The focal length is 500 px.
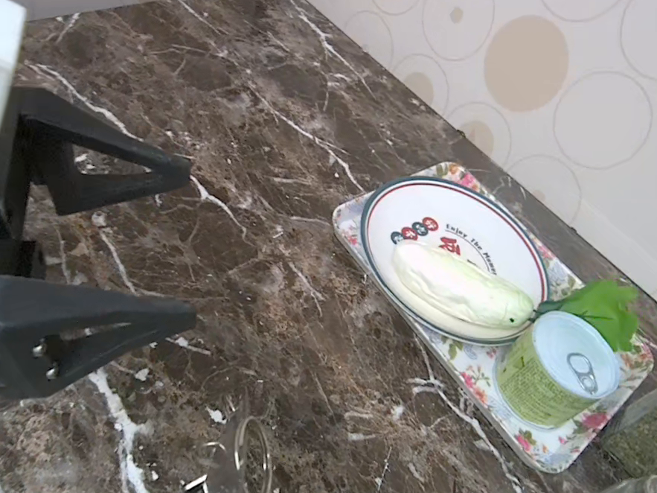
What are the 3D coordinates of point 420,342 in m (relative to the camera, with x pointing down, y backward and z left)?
(0.084, -0.459, -0.083)

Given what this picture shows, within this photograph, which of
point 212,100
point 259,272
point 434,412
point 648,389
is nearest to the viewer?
point 434,412

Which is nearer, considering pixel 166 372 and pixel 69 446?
pixel 69 446

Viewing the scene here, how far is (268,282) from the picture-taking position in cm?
45.1

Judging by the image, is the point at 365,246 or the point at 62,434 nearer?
the point at 62,434

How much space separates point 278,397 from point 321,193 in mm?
230

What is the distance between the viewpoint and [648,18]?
55.6 centimetres

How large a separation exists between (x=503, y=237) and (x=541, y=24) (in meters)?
0.256

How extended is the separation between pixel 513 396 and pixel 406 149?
12.59 inches

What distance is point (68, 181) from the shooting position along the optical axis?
0.832 ft

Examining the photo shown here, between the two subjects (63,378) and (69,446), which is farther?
(69,446)

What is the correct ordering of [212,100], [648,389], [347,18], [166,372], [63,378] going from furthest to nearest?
[347,18] > [212,100] > [648,389] > [166,372] > [63,378]

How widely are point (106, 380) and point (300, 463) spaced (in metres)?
0.154

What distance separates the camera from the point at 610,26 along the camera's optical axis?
0.581 m

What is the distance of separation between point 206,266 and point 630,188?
0.502 m

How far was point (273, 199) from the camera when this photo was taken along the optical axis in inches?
20.43

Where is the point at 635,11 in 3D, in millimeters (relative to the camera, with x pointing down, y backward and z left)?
(-227, -561, -318)

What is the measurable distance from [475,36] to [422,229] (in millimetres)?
294

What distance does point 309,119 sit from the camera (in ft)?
2.039

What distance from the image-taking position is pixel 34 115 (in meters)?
0.223

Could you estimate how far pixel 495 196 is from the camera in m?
0.630

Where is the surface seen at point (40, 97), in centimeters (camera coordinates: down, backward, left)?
(-6.5, -23.1, 13.5)

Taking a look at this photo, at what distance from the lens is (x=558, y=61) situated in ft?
2.063
